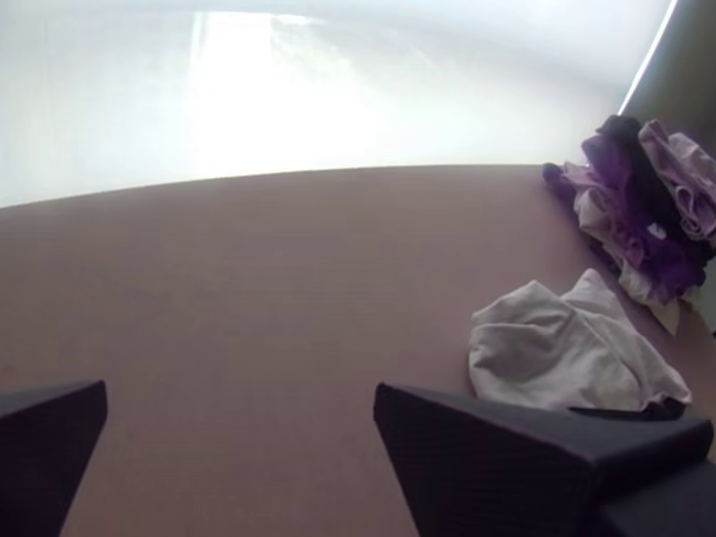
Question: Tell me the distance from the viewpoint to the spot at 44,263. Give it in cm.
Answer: Approximately 33.6 cm.

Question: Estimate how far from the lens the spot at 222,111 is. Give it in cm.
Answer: Maybe 54.8 cm.

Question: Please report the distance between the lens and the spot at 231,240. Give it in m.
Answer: 0.427 m or so.

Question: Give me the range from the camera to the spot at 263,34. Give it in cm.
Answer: 50.1 cm or so.

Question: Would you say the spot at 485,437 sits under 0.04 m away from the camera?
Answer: No

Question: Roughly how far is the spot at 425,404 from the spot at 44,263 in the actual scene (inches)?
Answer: Straight line: 15.1 in.

